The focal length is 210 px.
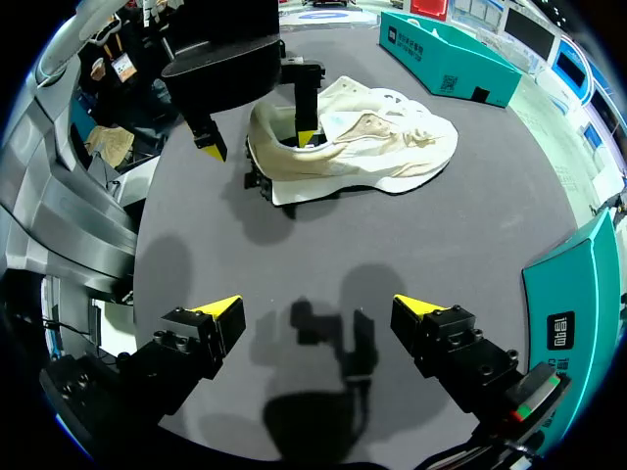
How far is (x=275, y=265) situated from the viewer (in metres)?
0.235

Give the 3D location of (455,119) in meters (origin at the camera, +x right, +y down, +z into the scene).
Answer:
(0.279, -0.214, 0.314)

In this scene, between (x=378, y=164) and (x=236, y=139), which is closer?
(x=378, y=164)

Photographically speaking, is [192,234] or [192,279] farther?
[192,234]

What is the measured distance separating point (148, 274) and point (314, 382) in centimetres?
28.7

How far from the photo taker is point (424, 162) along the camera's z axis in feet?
0.755

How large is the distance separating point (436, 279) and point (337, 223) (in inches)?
5.51

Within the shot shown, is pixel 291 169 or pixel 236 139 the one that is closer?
pixel 291 169

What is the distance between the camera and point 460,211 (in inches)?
9.47

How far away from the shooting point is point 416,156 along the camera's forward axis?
8.83 inches

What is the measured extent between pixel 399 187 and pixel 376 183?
31 millimetres

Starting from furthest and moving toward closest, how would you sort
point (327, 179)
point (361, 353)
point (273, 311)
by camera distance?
point (327, 179) → point (273, 311) → point (361, 353)

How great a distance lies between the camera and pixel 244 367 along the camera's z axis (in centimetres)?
18.8

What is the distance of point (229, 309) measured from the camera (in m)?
0.084

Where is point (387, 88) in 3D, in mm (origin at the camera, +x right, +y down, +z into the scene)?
(150, -294, 359)

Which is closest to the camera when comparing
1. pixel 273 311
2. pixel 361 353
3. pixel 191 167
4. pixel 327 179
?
pixel 361 353

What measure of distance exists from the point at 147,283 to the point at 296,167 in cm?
28.8

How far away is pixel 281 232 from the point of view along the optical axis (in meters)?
0.251

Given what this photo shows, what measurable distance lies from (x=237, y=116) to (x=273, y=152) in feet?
0.815

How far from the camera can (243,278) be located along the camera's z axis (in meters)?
0.232

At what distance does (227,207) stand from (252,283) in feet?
0.375

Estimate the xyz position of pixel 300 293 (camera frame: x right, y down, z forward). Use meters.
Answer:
(-0.019, 0.076, 0.221)

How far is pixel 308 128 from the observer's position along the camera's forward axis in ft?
0.639
